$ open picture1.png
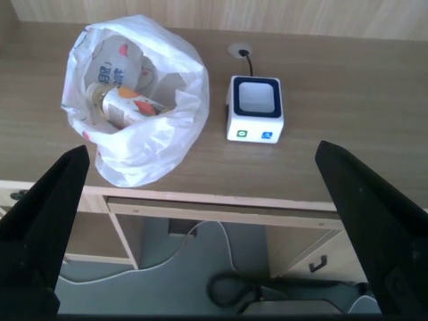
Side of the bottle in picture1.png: left.
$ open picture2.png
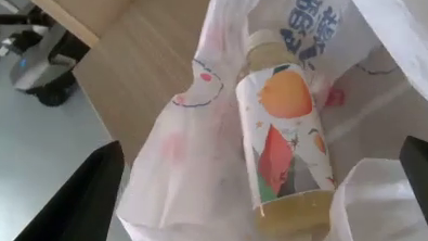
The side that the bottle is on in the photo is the right.
